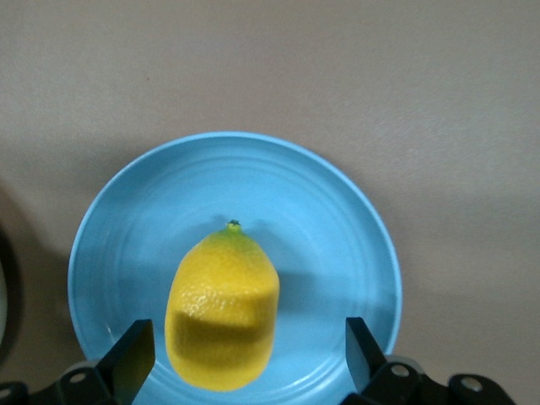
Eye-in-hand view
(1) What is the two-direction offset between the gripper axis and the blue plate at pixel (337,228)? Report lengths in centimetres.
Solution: The gripper should go 5.0 centimetres to the right and 4.1 centimetres up.
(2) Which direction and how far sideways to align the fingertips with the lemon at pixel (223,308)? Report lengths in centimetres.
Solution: Something like 1.2 centimetres to the left.
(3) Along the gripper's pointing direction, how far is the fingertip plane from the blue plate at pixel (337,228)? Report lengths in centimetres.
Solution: It's 3.6 centimetres.
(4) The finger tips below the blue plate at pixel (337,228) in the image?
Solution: Yes.
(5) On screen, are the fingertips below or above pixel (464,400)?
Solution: In the picture, the fingertips are above pixel (464,400).
